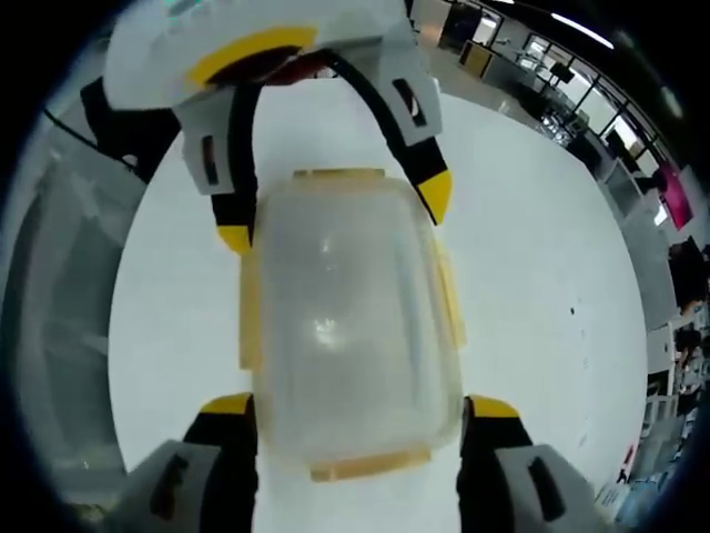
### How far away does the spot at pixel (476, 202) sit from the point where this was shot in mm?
251 mm from the camera.

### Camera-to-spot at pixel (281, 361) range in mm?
I'd say 154 mm.

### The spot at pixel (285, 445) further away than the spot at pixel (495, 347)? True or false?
False

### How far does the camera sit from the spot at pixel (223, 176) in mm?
Somewhere near 99 mm.

